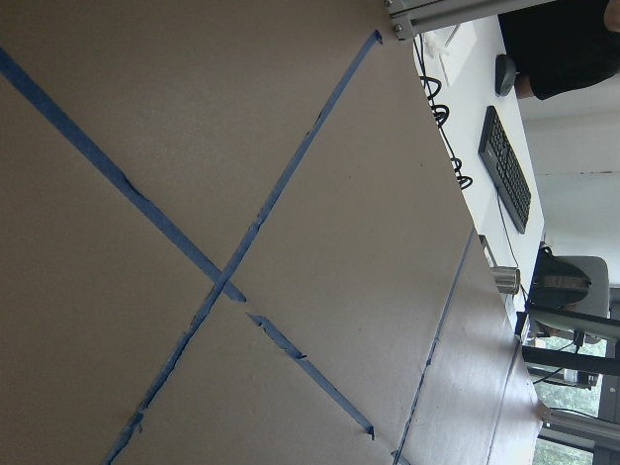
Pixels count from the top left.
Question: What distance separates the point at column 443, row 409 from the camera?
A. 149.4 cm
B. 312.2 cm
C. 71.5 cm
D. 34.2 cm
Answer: C

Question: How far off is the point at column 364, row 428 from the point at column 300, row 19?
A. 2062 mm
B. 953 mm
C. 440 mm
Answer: C

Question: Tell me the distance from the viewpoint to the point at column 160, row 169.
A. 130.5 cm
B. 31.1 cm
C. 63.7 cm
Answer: B

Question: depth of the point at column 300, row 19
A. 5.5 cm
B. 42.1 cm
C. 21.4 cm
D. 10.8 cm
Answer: B

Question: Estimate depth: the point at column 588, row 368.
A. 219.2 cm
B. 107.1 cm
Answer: B

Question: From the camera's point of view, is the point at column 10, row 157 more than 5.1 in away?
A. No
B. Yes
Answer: B

